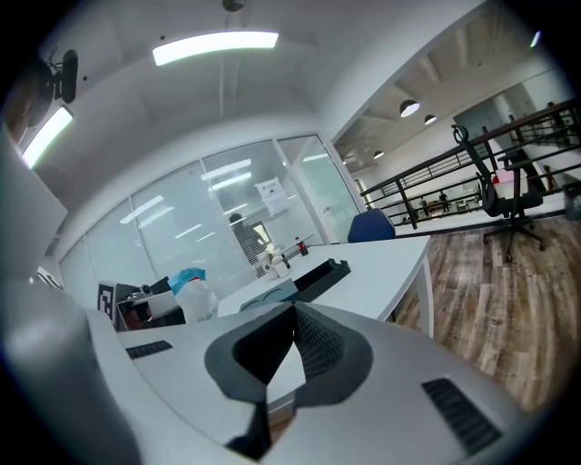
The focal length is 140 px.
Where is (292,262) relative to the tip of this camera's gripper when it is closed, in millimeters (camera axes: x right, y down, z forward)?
(-2, 180, 953)

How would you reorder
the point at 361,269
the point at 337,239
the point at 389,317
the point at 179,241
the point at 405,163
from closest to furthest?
the point at 361,269
the point at 389,317
the point at 179,241
the point at 337,239
the point at 405,163

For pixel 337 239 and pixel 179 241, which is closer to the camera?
pixel 179 241

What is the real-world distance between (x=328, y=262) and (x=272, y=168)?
1.646 meters

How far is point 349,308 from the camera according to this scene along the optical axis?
0.314m

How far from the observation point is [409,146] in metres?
2.868

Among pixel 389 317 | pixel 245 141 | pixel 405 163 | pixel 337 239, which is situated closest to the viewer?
pixel 389 317

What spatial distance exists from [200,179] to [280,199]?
1.058 m

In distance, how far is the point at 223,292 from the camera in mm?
1393

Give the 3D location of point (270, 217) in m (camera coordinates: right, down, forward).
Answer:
(-0.299, -0.195, 1.703)

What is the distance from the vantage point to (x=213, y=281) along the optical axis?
1.369 m

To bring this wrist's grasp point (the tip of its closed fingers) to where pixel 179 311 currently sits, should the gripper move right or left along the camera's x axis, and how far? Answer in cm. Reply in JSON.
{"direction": "left", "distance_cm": 15.9}

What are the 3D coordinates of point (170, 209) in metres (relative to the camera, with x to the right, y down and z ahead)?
(-1.437, -0.276, 1.272)

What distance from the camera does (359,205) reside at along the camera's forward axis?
2.251m

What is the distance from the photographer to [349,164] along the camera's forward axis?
175.47 inches

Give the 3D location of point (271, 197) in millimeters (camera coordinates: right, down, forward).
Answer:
(-286, -462, 1743)

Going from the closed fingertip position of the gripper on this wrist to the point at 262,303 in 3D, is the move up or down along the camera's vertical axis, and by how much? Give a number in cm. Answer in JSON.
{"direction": "down", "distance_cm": 19.3}

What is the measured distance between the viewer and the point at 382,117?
2803mm

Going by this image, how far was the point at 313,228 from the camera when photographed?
1946 millimetres

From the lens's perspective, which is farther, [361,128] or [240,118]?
[361,128]

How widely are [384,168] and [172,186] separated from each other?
215.99 inches

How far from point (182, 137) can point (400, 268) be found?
2.588 metres

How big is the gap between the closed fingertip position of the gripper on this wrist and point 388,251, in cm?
52.4

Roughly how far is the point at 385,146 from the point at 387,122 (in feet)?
2.443

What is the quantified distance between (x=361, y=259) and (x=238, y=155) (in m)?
1.897

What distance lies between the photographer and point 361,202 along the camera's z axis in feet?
7.438

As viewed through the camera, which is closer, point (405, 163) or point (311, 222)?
point (311, 222)
